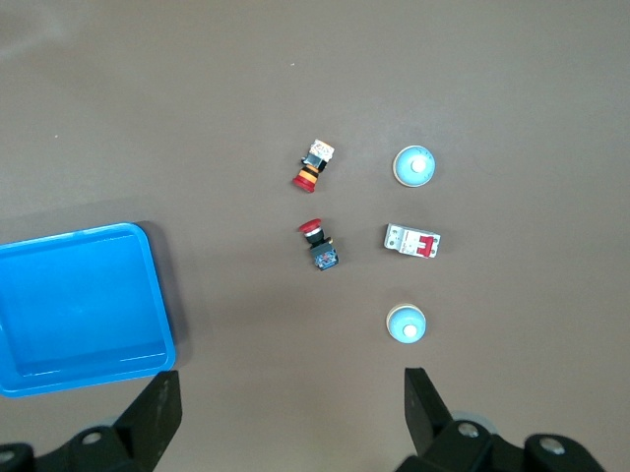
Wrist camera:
[request] How far does the camera sit from the spot at (418, 249)?
(A) 122.1 centimetres
(B) 56.1 centimetres
[reply] B
[request] What's the camera's distance to the spot at (190, 104)?
(A) 60.8 centimetres
(B) 112.8 centimetres
[reply] A
[request] Estimate the distance between the camera and the spot at (146, 128).
(A) 235.2 centimetres
(B) 459.7 centimetres
(C) 61.6 centimetres
(D) 120.3 centimetres
[reply] C
[request] What's the camera's distance to the spot at (172, 24)?
(A) 86.4 centimetres
(B) 183.9 centimetres
(C) 126.0 centimetres
(D) 59.2 centimetres
[reply] D
[request] Please determine how far apart the spot at (418, 249) and the spot at (397, 73) are.
(A) 59.7 centimetres
(B) 27.5 centimetres
[reply] B
